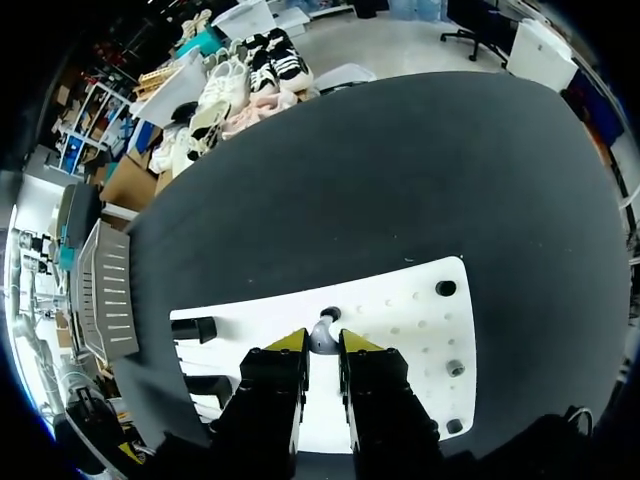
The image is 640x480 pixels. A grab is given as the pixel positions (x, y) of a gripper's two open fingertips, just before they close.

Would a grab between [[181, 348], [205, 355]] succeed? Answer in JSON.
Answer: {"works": false, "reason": "misses"}

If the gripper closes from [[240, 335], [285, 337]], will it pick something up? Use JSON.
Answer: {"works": false, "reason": "misses"}

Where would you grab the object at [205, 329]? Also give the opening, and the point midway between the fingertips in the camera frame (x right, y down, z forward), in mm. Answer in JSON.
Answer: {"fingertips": [[210, 305], [224, 348]], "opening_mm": 41, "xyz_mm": [-95, 68, 162]}

